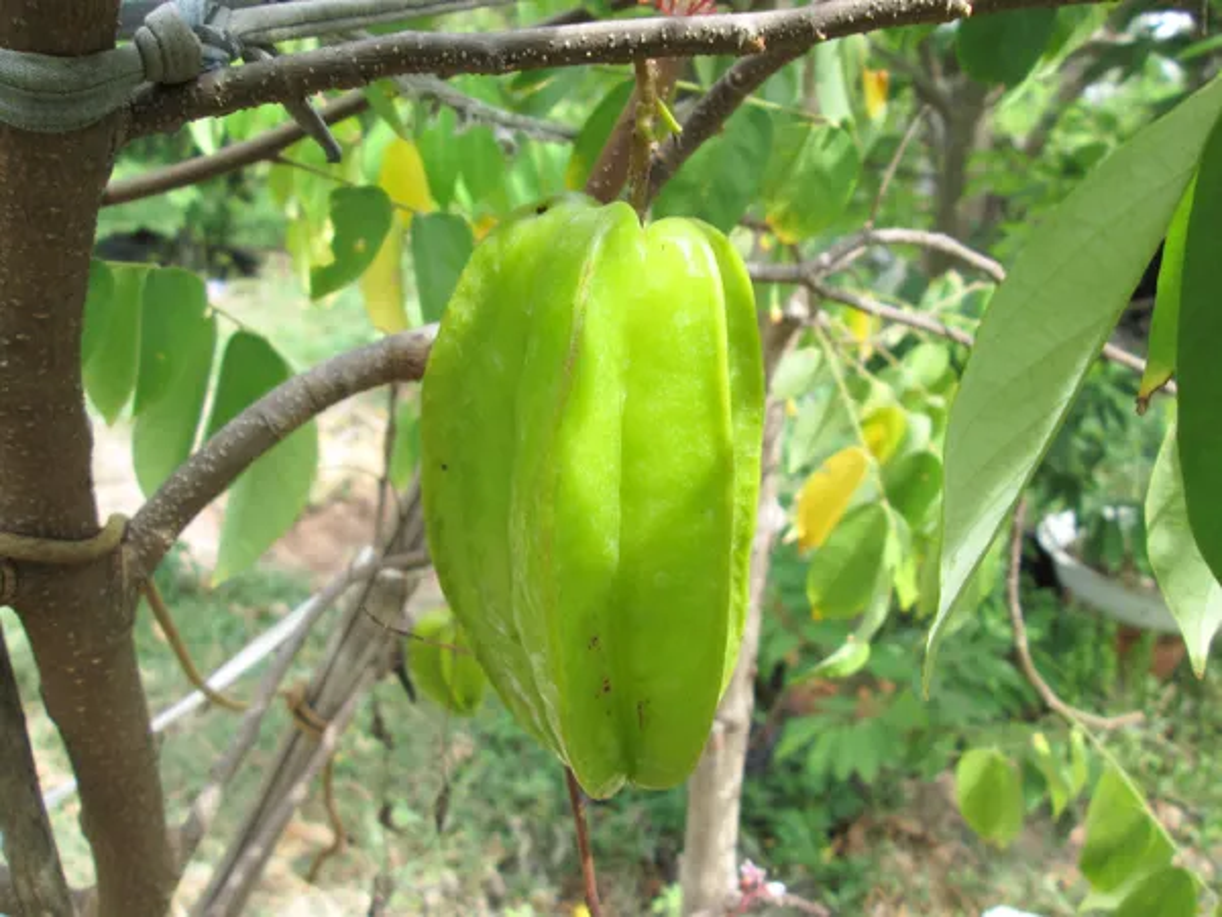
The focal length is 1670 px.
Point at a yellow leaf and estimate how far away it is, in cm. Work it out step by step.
Pixel: (392, 249)
Edge pixels: (381, 331), (408, 143)
Size in the image = √((408 - 381)² + (331 - 143)²) = 190 px
Actual size ≈ 5.7 cm
Distance from the camera = focal length × actual size / size in the image = 1670 × 5.7 / 190 = 50.1 cm
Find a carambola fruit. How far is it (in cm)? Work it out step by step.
Pixel: (597, 479)
Edge pixels: (581, 198), (609, 793)
Size in the image = √((609 - 581)² + (793 - 198)²) = 596 px
Actual size ≈ 10.2 cm
Distance from the camera = focal length × actual size / size in the image = 1670 × 10.2 / 596 = 28.6 cm
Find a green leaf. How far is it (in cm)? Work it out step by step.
Pixel: (269, 471)
Edge pixels: (257, 335), (259, 557)
Size in the image = √((259 - 257)² + (557 - 335)²) = 222 px
Actual size ≈ 5.4 cm
Distance from the camera = focal length × actual size / size in the image = 1670 × 5.4 / 222 = 40.6 cm
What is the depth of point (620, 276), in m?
0.285
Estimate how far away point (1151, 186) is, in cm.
25.7
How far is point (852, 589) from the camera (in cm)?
44.7
